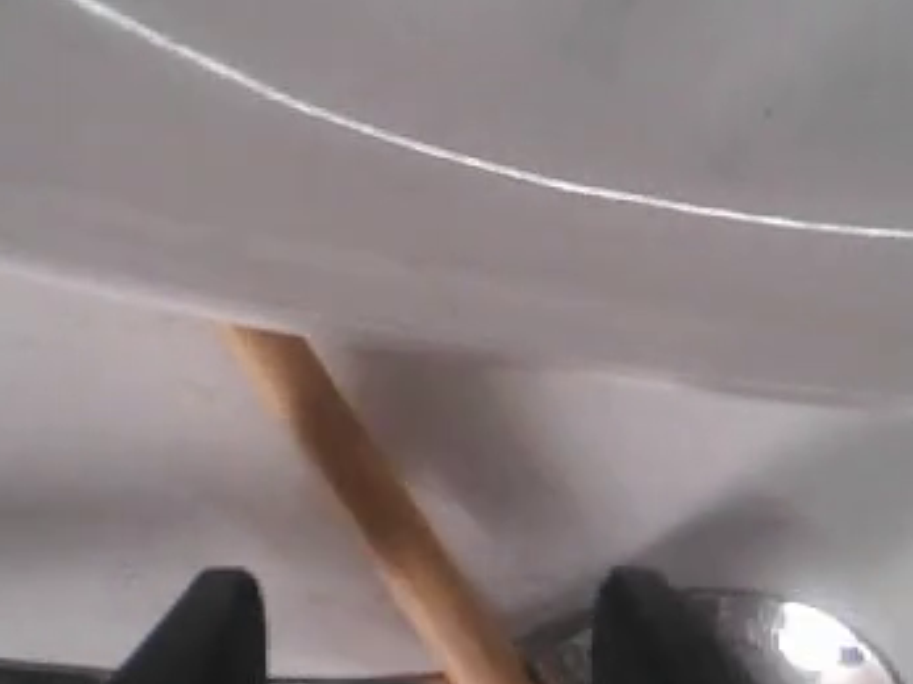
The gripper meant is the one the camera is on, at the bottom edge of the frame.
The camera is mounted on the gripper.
<question>what's the in-plane offset to the spoon near (811, 682) from the tool tip's line
a. left: 1.8 in, up: 0.9 in b. right: 1.8 in, up: 0.9 in c. left: 1.8 in, down: 0.9 in d. right: 1.8 in, down: 0.9 in</question>
<answer>d</answer>
